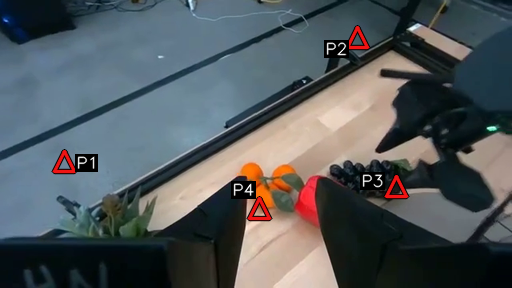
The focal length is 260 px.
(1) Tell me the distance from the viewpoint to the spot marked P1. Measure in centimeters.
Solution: 148.0 centimetres
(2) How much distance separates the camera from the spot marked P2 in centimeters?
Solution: 231.6 centimetres
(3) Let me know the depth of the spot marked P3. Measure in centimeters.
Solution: 41.1 centimetres
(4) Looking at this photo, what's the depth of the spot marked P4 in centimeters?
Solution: 45.6 centimetres
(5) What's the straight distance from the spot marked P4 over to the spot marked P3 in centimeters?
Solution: 22.9 centimetres
